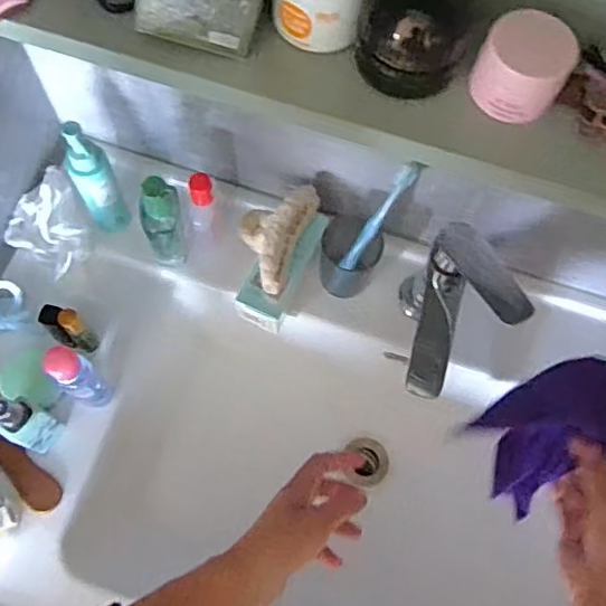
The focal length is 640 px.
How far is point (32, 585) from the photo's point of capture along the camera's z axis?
58.5 centimetres

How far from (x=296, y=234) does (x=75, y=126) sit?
23.1cm

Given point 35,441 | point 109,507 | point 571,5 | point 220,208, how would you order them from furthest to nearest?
point 220,208 > point 109,507 > point 35,441 > point 571,5

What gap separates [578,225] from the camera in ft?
1.900

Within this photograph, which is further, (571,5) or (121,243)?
(121,243)

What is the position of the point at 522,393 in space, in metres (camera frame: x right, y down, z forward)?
(0.195, 0.080, 0.567)

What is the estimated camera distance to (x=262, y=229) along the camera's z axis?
63.6 centimetres

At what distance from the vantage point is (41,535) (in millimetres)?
601

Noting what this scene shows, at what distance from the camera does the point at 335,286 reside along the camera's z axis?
2.244ft

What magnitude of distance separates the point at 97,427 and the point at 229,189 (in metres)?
0.299

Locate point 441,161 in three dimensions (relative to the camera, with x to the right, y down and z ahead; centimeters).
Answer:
(12.7, -13.0, 58.5)

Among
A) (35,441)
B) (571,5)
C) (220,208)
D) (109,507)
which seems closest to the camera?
(571,5)

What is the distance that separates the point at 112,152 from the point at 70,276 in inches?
5.89

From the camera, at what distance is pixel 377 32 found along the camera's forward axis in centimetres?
35.5

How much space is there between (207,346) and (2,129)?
0.312m

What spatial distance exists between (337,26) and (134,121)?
37.3cm

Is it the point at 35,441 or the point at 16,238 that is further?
the point at 16,238

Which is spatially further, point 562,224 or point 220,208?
point 220,208

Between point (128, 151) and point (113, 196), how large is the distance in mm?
92

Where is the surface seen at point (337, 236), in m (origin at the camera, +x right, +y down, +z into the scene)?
(0.038, -0.074, 0.705)

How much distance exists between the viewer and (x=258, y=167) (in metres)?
0.689

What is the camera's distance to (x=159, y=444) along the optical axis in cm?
70.2

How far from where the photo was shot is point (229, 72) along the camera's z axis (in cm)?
40.9
